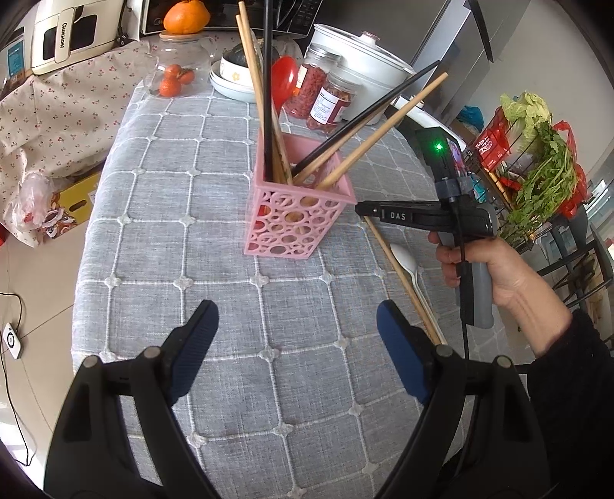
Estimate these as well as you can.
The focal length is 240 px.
Which of the two, the pink perforated utensil holder at x=297, y=221 or the loose wooden chopstick at x=403, y=280, is further from the camera?
the loose wooden chopstick
Which of the two, pixel x=370, y=98 or the white cooker at x=361, y=52, is further from the camera?
pixel x=370, y=98
Which of the two, pixel x=313, y=72 or pixel x=136, y=341, is further from the camera?
pixel x=313, y=72
Which of the two, pixel x=357, y=356 or pixel x=272, y=367, is further from the camera?
pixel x=357, y=356
Which of the two, pixel x=451, y=259 or pixel x=307, y=444, is further from the camera?
pixel x=451, y=259
